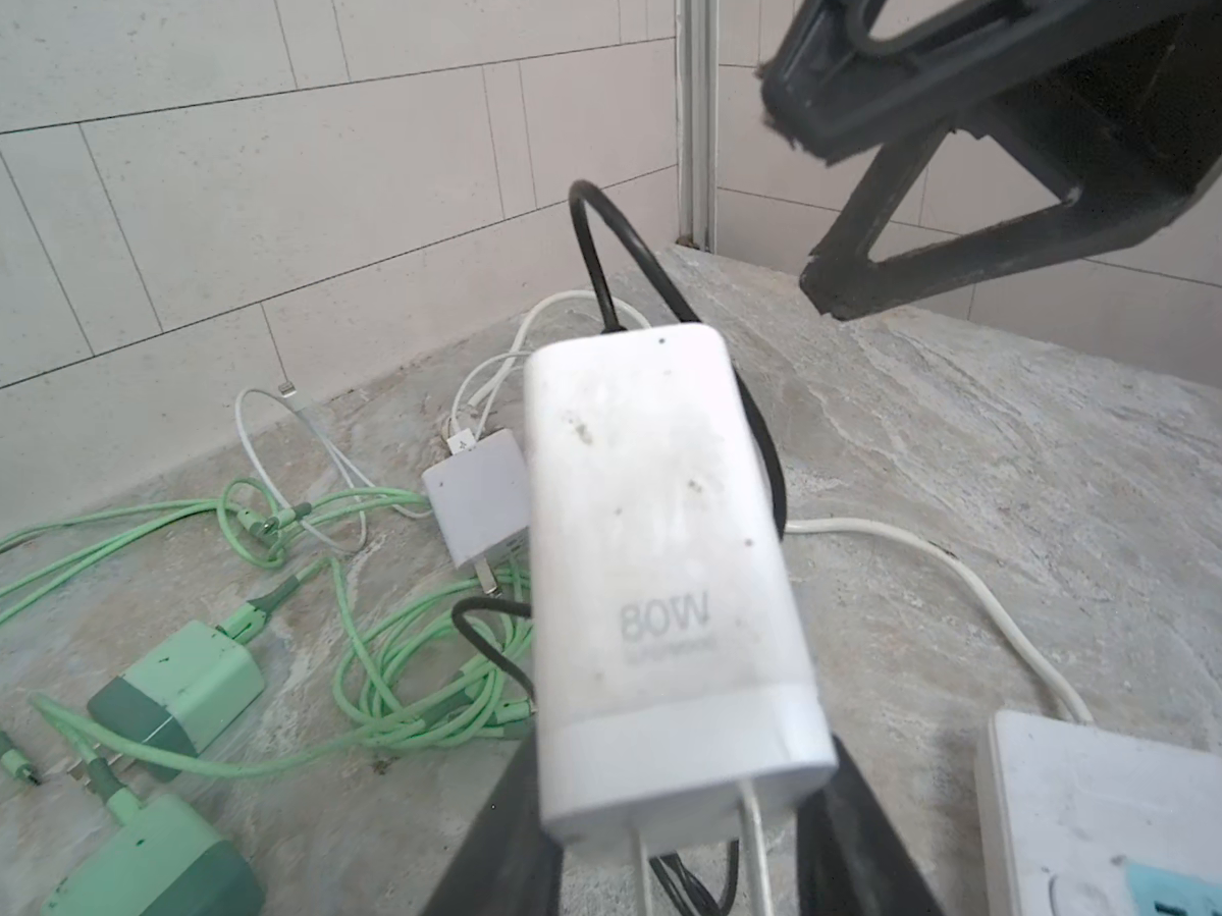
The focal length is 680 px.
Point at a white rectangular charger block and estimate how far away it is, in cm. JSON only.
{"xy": [678, 708], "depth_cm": 7.3}
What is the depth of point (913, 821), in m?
0.247
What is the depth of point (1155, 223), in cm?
15.3
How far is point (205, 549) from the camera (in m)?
0.376
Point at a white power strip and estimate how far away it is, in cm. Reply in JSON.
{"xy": [1126, 849], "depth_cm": 21.0}
